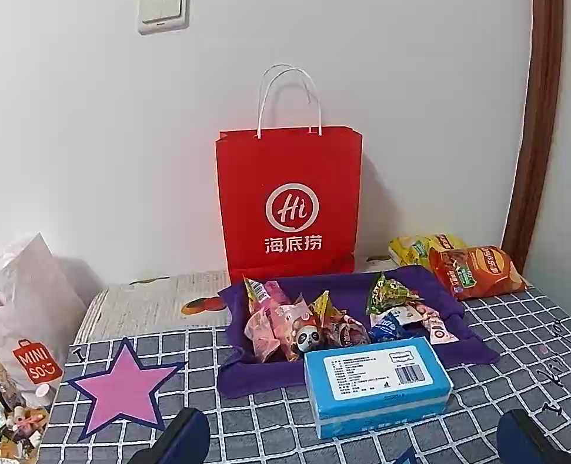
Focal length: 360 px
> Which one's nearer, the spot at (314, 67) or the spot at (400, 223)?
The spot at (314, 67), it seems.
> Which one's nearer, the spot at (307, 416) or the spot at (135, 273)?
The spot at (307, 416), it seems.
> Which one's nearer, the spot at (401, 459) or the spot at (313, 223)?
The spot at (401, 459), it seems.
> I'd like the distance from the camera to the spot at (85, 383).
It's roughly 44.0cm from the lens.
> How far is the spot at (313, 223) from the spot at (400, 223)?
About 26.5cm apart.
